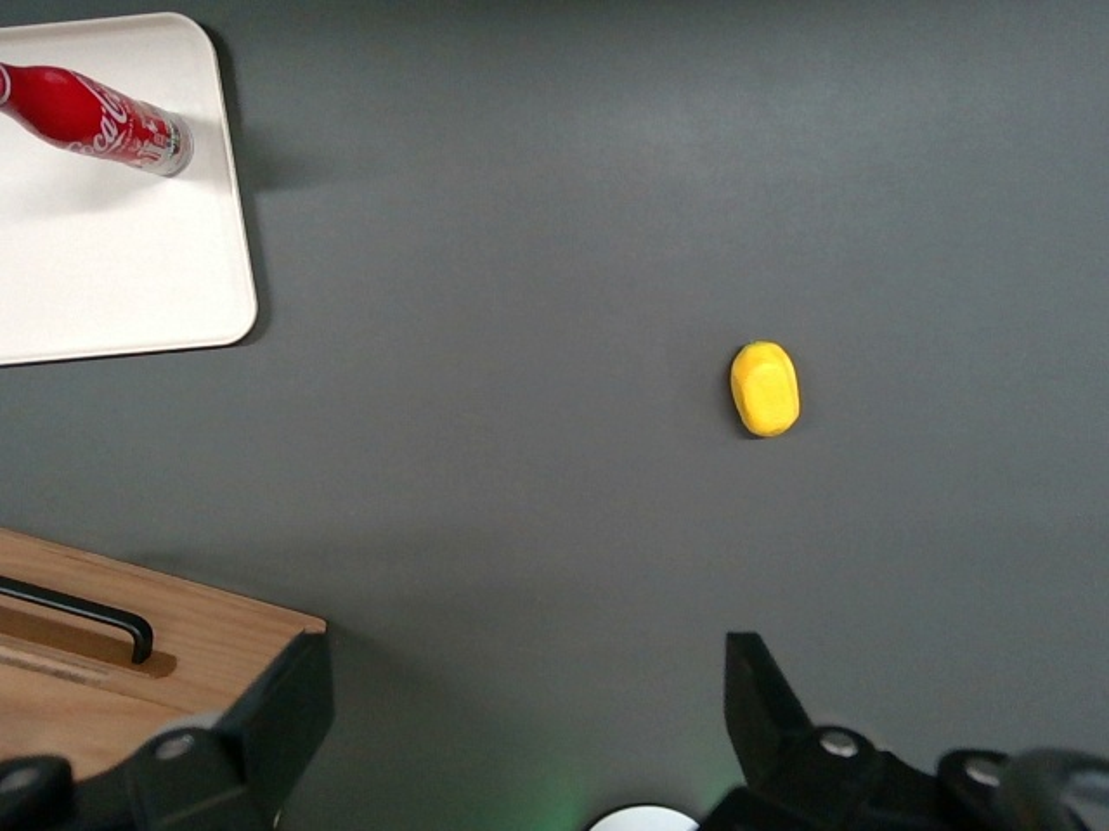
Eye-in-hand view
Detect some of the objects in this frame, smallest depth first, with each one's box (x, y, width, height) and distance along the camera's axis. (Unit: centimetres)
red bottle: [0, 64, 192, 113]; 43.1 cm
wooden drawer: [0, 530, 326, 249]; 45.2 cm
yellow oval object: [730, 341, 71, 97]; 54.0 cm
white tray: [0, 14, 256, 350]; 56.9 cm

